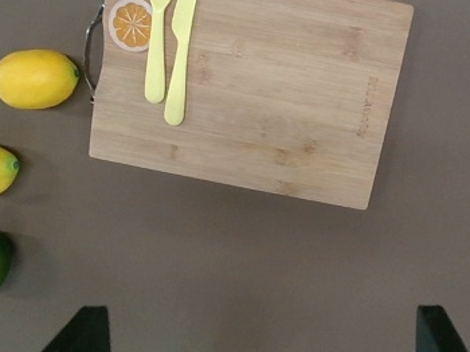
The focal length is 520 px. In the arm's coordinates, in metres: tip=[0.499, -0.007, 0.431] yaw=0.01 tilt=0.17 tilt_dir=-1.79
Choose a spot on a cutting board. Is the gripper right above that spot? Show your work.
Cutting board: pixel (294, 61)
Spot straight below the gripper: (302, 78)
Gap right in the image ≈ -0.008 m
Gap up in the image ≈ 0.019 m
Image right, in the arm's axes = (cos(yaw), sin(yaw)) = (cos(0.01), sin(0.01)) = (1.000, 0.010)
Image up, in the arm's axes = (-sin(yaw), cos(yaw)) = (-0.010, 1.000)
Move = gap right * image right + gap up * image up = -0.008 * (1.000, 0.010) + 0.019 * (-0.010, 1.000) = (-0.008, 0.019) m
Target = tip + move = (0.499, -0.007) + (-0.008, 0.019) = (0.491, 0.012) m
Distance to move = sqrt((-0.008)^2 + 0.019^2) = 0.021 m
Lined up (within 0.02 m)? 0.021 >= 0.02, so no
